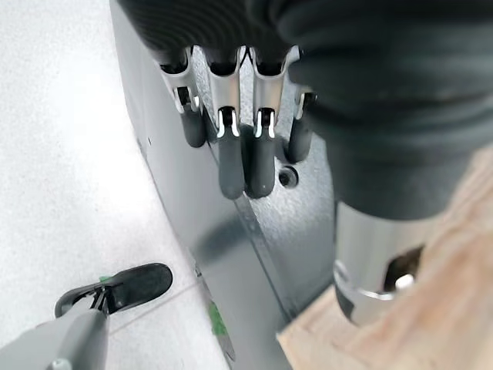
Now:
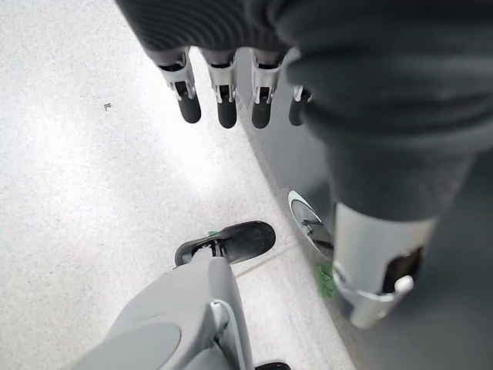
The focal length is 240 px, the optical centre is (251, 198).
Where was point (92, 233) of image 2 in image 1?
out of view
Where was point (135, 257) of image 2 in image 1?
[9, 308]
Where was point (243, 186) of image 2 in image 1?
[144, 228]
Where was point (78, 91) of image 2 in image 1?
out of view
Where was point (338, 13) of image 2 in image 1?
on the gripper
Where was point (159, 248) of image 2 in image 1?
[38, 297]
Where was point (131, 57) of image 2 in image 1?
[28, 93]
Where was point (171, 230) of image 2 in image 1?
[55, 276]
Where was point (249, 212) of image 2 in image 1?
[148, 254]
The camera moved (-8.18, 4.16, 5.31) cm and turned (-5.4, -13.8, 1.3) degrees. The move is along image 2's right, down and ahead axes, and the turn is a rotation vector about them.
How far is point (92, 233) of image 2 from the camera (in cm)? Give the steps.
Match in image 1: out of view, so can't triangulate
Depth by eye ≈ 45.3 cm
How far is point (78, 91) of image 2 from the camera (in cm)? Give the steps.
Match in image 1: out of view, so can't triangulate
Depth by eye ≈ 48.1 cm
